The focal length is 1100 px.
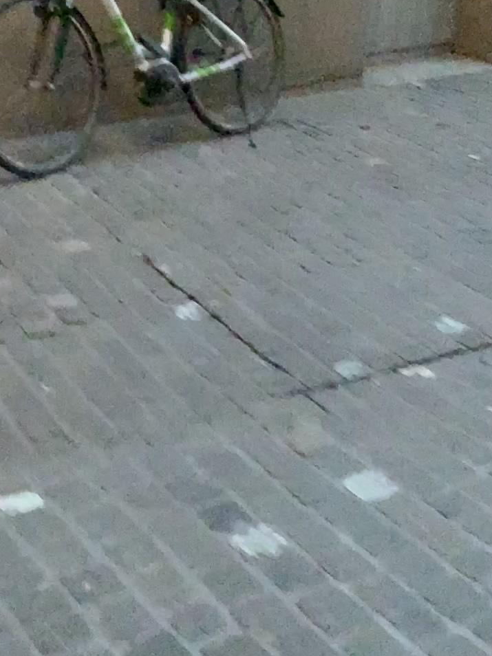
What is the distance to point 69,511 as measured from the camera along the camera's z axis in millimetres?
2340

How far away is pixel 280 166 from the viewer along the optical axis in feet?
15.4

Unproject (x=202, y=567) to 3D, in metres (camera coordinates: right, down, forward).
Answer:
(-0.09, 0.46, 2.20)

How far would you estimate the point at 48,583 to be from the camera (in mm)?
2117

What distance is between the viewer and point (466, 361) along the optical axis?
321 cm

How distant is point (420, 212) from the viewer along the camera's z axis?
4.35 meters

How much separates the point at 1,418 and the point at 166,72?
7.54 ft

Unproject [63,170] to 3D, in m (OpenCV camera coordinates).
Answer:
(-0.72, -0.62, 4.30)

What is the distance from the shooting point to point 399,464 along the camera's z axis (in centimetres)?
264

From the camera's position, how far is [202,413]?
9.14 ft

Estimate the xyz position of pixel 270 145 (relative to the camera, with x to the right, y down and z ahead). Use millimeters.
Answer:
(110, -826, 4933)

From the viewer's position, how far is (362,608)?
2.11 metres

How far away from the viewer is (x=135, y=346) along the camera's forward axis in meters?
3.07
